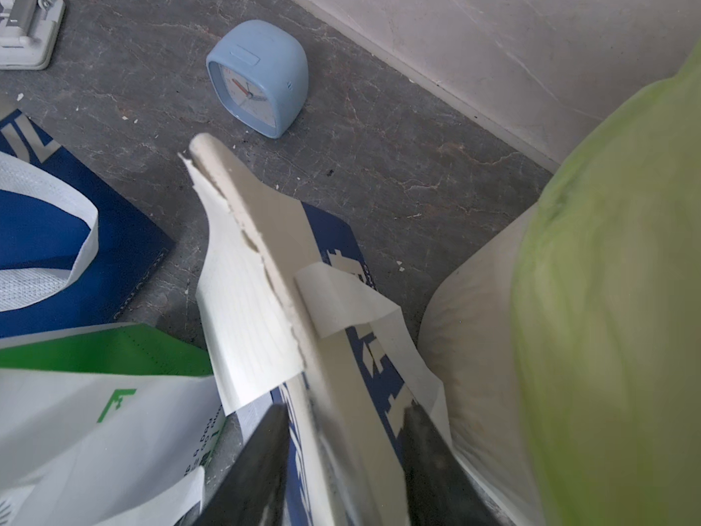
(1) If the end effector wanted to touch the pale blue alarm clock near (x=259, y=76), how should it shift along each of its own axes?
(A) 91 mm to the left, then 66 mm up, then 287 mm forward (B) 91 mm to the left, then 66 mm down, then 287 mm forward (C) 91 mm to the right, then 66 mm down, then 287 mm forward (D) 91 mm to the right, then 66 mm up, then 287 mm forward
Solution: A
